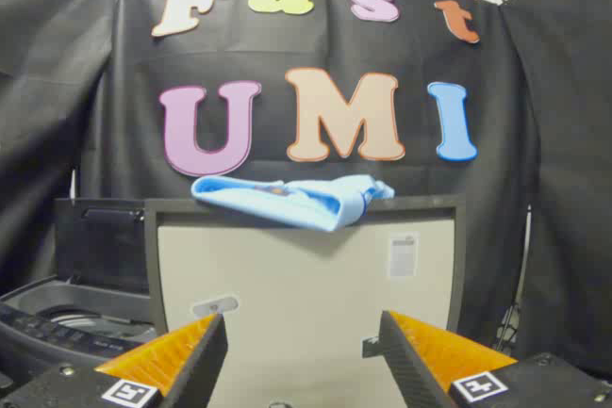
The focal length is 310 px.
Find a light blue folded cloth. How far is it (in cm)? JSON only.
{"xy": [293, 200], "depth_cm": 31.4}
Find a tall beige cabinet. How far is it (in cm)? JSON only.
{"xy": [301, 309], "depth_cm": 31.5}
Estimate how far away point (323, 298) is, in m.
0.319
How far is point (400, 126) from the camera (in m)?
0.854
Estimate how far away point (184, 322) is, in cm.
29.7
